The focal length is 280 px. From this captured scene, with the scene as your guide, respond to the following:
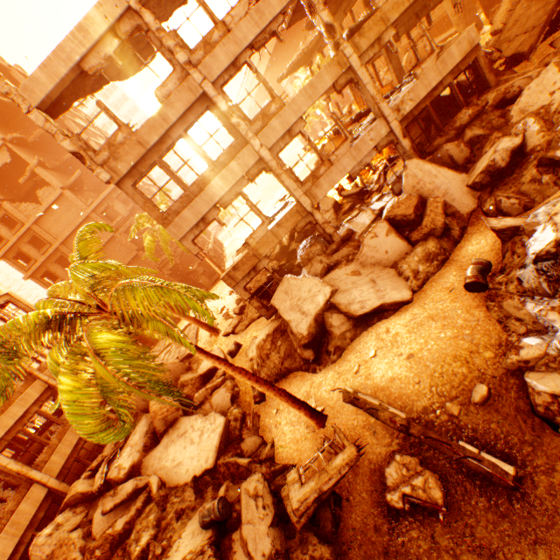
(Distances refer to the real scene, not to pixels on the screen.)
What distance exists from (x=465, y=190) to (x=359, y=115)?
8556 millimetres

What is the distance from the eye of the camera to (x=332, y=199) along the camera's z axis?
682 inches

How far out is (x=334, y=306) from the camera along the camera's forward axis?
10.4m

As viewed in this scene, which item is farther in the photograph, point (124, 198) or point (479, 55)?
point (124, 198)

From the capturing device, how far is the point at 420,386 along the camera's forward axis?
22.6 ft

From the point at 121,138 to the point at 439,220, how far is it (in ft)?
38.5

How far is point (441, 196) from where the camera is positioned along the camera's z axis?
10617 mm

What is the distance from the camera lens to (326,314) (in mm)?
10281

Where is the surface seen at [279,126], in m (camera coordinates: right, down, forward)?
(-0.02, -6.11, 11.15)

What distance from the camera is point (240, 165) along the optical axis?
11242 mm

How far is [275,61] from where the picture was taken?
5059 cm

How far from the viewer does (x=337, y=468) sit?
6.32 metres

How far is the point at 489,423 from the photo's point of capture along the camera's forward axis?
564 centimetres

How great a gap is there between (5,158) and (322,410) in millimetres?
38085

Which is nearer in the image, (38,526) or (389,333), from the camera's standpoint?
(389,333)

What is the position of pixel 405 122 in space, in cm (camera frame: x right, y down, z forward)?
(549, -691, 1225)

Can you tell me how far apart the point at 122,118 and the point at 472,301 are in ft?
275

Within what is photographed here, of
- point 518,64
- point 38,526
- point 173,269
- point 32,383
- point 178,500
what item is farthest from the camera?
point 173,269

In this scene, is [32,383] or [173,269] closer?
[32,383]

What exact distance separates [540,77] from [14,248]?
42782mm

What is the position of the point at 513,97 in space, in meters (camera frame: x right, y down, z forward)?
(9.06, -7.09, 10.88)

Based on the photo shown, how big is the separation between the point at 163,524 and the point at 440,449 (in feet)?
29.4

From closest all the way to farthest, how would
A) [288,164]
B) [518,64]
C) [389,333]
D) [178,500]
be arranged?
1. [389,333]
2. [178,500]
3. [518,64]
4. [288,164]
